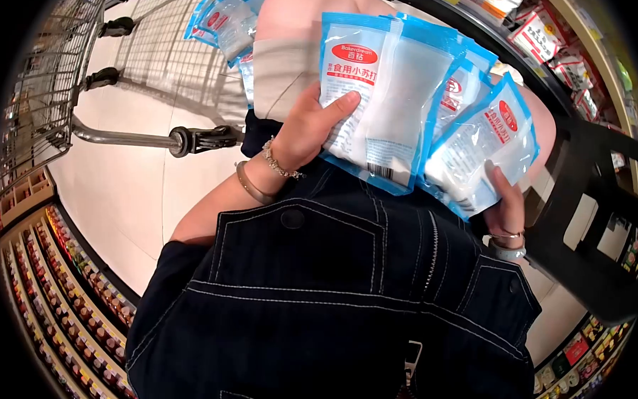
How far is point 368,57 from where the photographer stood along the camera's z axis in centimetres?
17.1

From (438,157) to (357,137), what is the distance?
0.101 metres

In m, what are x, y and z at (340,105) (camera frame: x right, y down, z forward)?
(0.021, -0.094, 0.203)

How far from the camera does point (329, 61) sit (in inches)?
7.22

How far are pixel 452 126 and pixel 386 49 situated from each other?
0.392 ft

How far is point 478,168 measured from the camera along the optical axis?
0.220 metres

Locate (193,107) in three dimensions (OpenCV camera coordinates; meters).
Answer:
(-0.357, -0.256, 0.503)

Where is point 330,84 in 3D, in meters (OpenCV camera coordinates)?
(0.011, -0.117, 0.200)

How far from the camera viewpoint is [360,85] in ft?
0.645

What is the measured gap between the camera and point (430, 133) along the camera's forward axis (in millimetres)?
210

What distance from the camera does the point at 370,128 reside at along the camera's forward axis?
0.195 meters

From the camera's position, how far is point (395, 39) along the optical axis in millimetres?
139

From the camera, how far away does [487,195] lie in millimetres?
223

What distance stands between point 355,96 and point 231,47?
14.20 inches

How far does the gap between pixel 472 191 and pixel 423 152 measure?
93 mm

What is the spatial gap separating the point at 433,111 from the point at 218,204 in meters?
0.260

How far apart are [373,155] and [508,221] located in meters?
0.205

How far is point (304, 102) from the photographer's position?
0.692 ft
